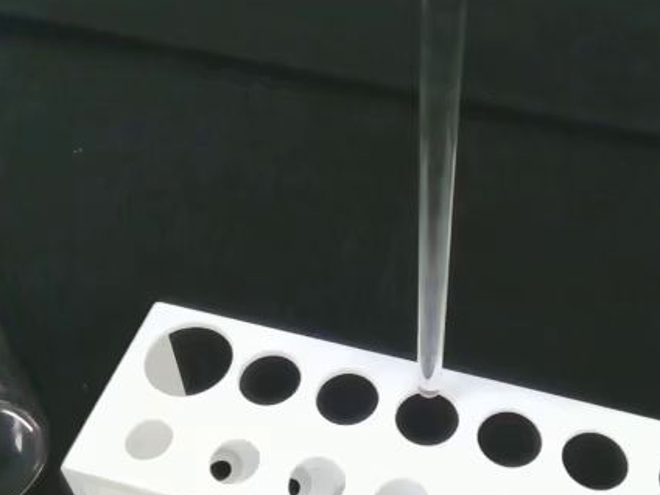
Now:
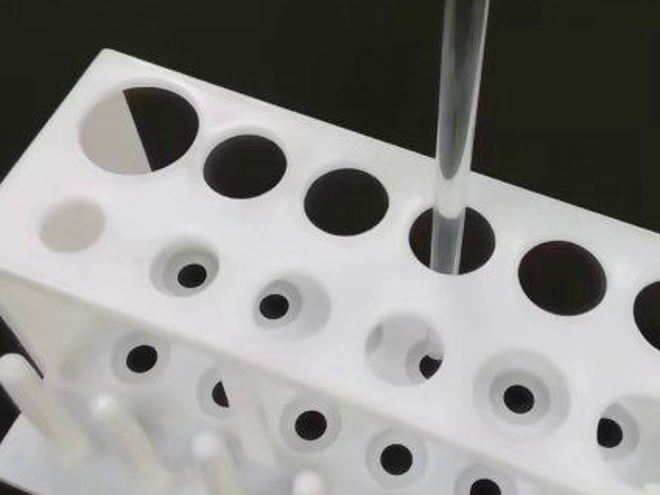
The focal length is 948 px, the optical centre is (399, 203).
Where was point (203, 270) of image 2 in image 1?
[228, 464]
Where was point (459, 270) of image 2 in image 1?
[435, 440]
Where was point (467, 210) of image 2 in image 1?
[438, 397]
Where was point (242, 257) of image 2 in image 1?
[275, 448]
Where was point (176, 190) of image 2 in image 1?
[221, 402]
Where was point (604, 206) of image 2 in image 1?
[541, 379]
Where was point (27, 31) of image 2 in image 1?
[66, 283]
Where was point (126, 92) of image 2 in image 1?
[173, 334]
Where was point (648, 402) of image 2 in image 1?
out of view
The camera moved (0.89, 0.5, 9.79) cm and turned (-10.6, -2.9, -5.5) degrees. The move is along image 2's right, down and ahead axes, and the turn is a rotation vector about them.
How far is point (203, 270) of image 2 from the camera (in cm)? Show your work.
Same point in image 1: (228, 464)
Lens distortion: small
With the camera's turn undone = (228, 464) rotated by (10.6, 2.9, 5.5) degrees = (267, 267)
Disparity in x = 267 - 203 = 64 px
Pixels from centre = 267 - 399 = -132 px
Depth = (focal length · move right - pixels from centre · move ahead) / disparity = (948 · 0.89 - (-132) · 9.79) / 64 = (843.72 - (-1292.28)) / 64 = 2136 / 64 = 33.4 cm
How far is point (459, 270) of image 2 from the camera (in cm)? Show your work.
Same point in image 1: (435, 440)
Lens distortion: small
With the camera's turn undone = (435, 440) rotated by (10.6, 2.9, 5.5) degrees = (467, 265)
Disparity in x = 467 - 459 = 8 px, too small to triangulate
Depth ≈ 25.0 cm
